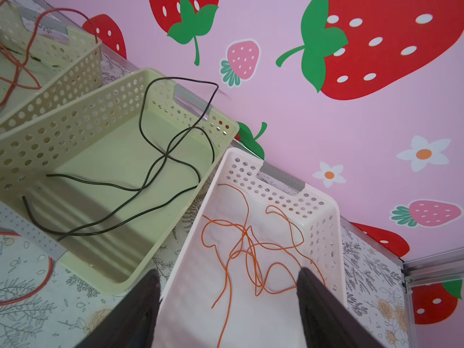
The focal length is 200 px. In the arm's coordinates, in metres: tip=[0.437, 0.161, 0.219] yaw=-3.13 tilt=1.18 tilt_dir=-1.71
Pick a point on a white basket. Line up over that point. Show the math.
White basket: pixel (265, 319)
Going straight down, the gripper lands at: (171, 317)
Gap right in the image: about 0.129 m
Gap up in the image: about 0.000 m
Image right, in the arm's axes = (cos(yaw), sin(yaw)) = (cos(-3.13), sin(-3.13)) = (-1.000, -0.012)
Image up, in the arm's axes = (-sin(yaw), cos(yaw)) = (0.012, -1.000)
Move = gap right * image right + gap up * image up = 0.129 * (-1.000, -0.012) + 0.000 * (0.012, -1.000) = (-0.129, -0.002) m
New position = tip + move = (0.437, 0.161) + (-0.129, -0.002) = (0.308, 0.159) m
Length of the move = sqrt((-0.129)^2 + (-0.002)^2) = 0.129 m
Lined up already (within 0.02 m)? 0.129 >= 0.02, so no
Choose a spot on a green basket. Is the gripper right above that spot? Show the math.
Green basket: pixel (85, 141)
Going straight down, the gripper lands at: (171, 317)
Gap right in the image: about -0.176 m
Gap up in the image: about 0.215 m
Image right, in the arm's axes = (cos(yaw), sin(yaw)) = (cos(-3.13), sin(-3.13)) = (-1.000, -0.012)
Image up, in the arm's axes = (-sin(yaw), cos(yaw)) = (0.012, -1.000)
Move = gap right * image right + gap up * image up = -0.176 * (-1.000, -0.012) + 0.215 * (0.012, -1.000) = (0.179, -0.213) m
New position = tip + move = (0.437, 0.161) + (0.179, -0.213) = (0.616, -0.052) m
Length of the move = sqrt(0.179^2 + (-0.213)^2) = 0.278 m
Lined up (within 0.02 m)? 0.278 >= 0.02, so no
